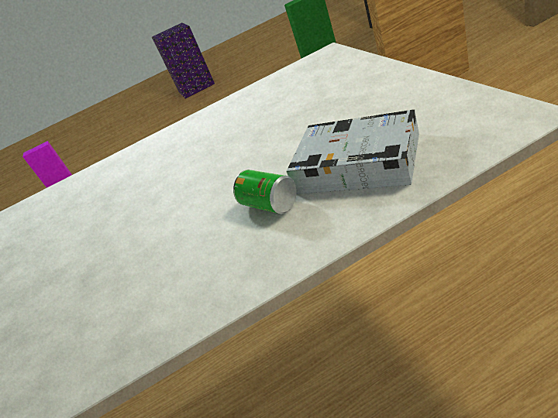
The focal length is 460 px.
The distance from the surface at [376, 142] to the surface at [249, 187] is 10 inches.
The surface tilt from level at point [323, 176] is 90 deg.
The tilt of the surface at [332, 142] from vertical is 90 deg.
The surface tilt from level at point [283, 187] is 90 deg.
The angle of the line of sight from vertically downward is 56 deg.
